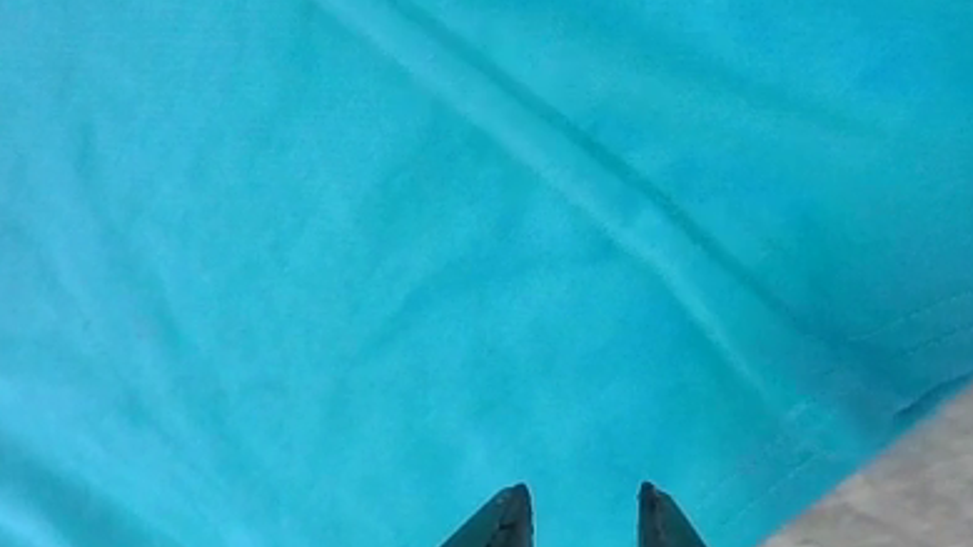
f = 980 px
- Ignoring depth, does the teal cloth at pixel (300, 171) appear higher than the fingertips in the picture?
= Yes.
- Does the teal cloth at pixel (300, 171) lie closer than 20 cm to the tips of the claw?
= Yes.
